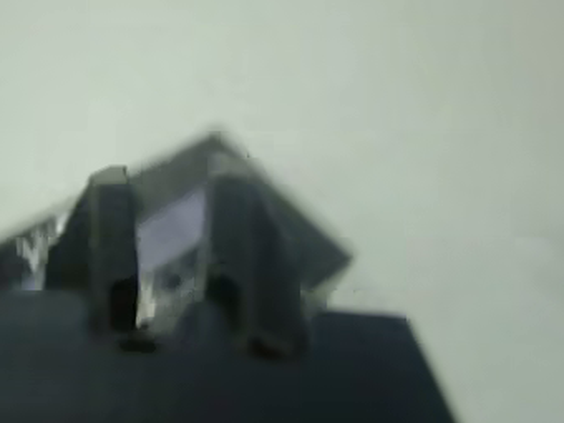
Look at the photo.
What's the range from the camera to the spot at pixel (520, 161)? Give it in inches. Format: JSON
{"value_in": 8.3}
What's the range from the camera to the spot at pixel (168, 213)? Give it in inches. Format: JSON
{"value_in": 5.7}
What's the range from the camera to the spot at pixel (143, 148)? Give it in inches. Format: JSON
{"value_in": 6.9}
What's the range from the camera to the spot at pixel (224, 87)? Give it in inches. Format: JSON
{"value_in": 8.1}
